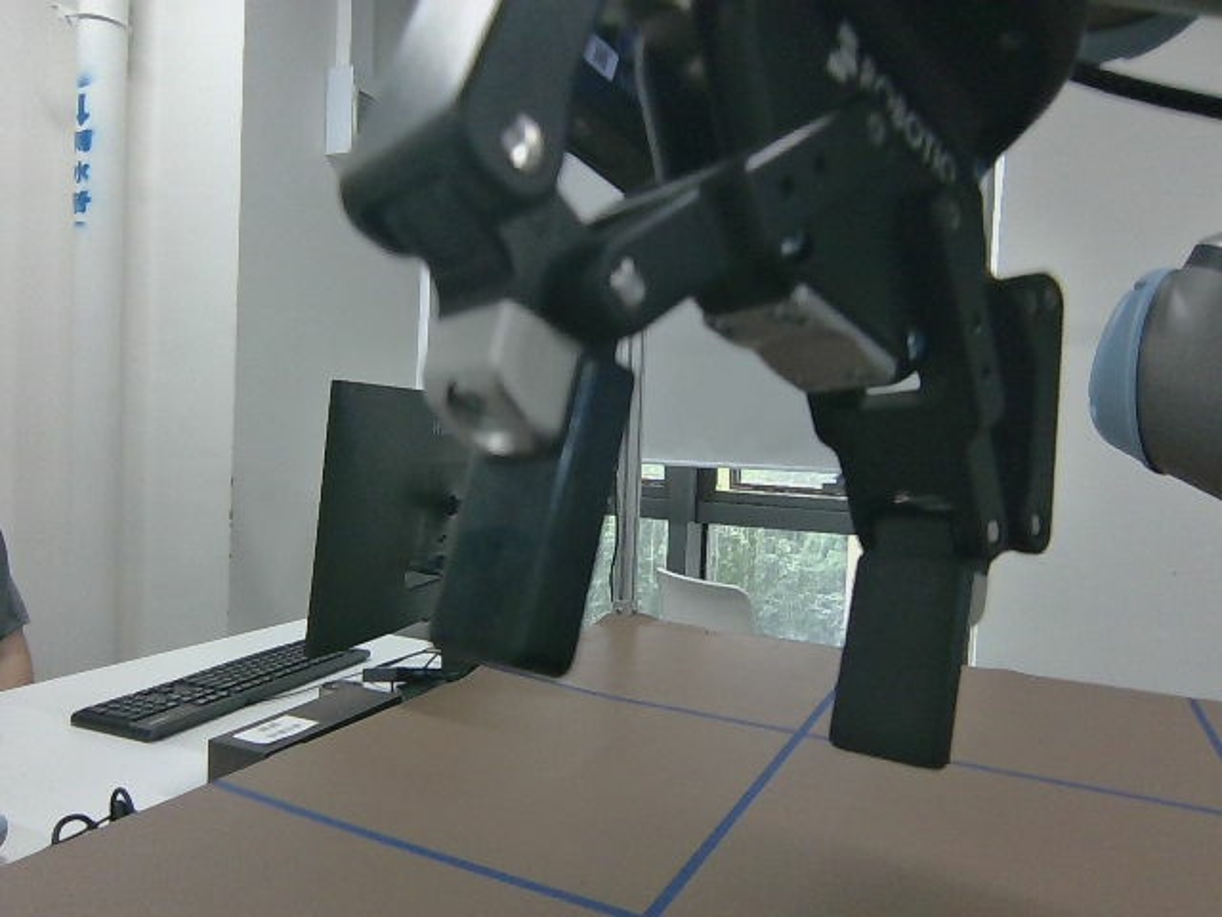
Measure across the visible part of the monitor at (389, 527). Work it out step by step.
Physical size ≈ 30.7 cm
Edge pixels: (379, 634), (403, 389)
Size in pixels = √((403 − 379)² + (634 − 389)²) = 246 px
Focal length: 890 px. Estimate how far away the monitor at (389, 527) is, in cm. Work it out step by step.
Depth = focal length × physical size / size in pixels = 890 × 30.7 / 246 = 111.1 cm
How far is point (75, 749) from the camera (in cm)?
102.4
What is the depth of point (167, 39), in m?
2.203
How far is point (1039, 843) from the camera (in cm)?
68.7
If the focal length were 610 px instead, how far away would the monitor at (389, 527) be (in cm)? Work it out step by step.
Depth = focal length × physical size / size in pixels = 610 × 30.7 / 246 = 76.1 cm
